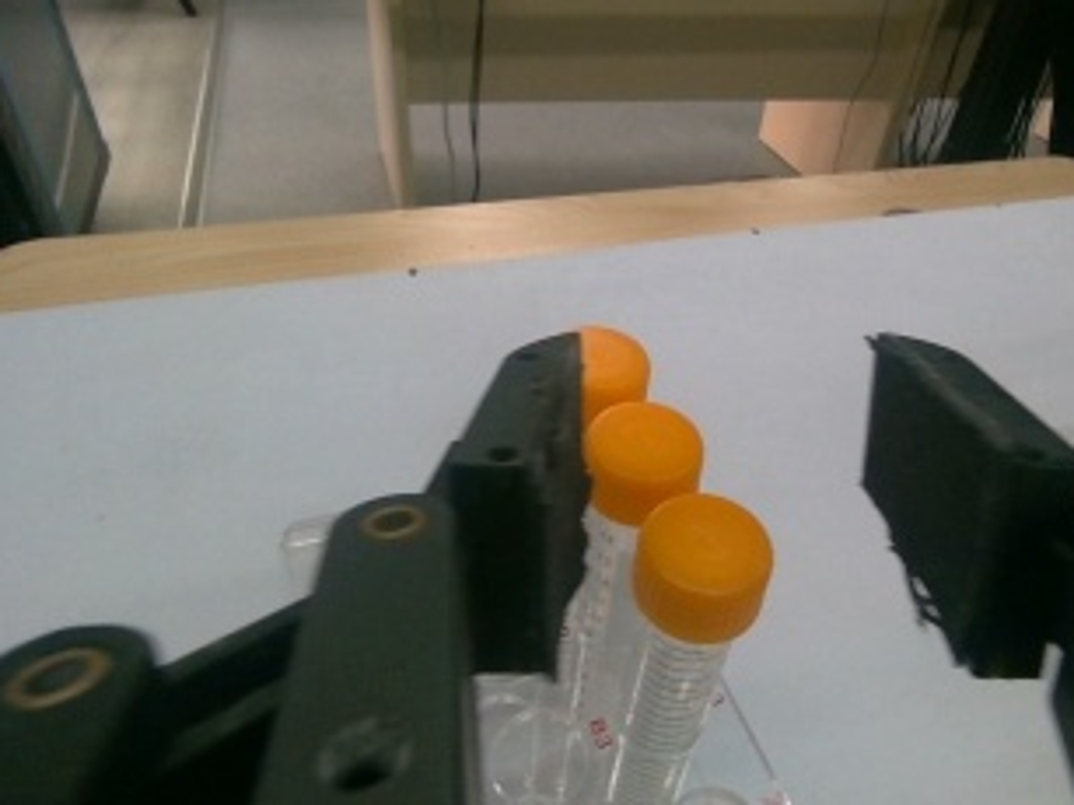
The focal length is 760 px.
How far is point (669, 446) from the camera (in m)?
0.13
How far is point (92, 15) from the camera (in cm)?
262.4
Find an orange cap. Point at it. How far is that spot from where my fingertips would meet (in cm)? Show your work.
Where the fingertips would meet: at (717, 398), depth ~ 11.2 cm
Orange cap: at (704, 551), depth ~ 11.2 cm
Forward = object depth - fingertip depth = 11.2 - 11.2 = 0.0 cm
Right of the fingertips ~ -0.2 cm
Down from the fingertips ~ 2.3 cm
Distance = sqrt(forward**2 + right**2 + down**2) = sqrt(0.0**2 + (-0.2)**2 + 2.3**2) = 2.3 cm
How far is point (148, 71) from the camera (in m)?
2.31
